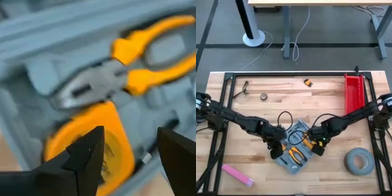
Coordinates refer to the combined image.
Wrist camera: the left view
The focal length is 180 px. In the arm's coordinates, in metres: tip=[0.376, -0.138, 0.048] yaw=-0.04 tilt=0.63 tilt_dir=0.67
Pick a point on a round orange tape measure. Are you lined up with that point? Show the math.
Round orange tape measure: at (117, 147)
Where the gripper would land if lowered vertically: (112, 129)
Offset right in the picture ≈ 0.004 m
Offset up in the picture ≈ -0.014 m
Picture right, in the arm's axes = (cos(yaw), sin(yaw)) = (cos(-0.04), sin(-0.04)) = (0.999, -0.040)
Picture up, in the arm's axes = (-sin(yaw), cos(yaw)) = (0.040, 0.999)
Move = offset right × picture right + offset up × picture up = 0.004 × (0.999, -0.040) + (-0.014) × (0.040, 0.999) = (0.003, -0.014) m
Goal = tip + move = (0.376, -0.138) + (0.003, -0.014) = (0.379, -0.152) m
Distance to move = √(0.003² + (-0.014)²) = 0.014 m
Lined up (within 0.02 m)? 0.014 < 0.02, so yes
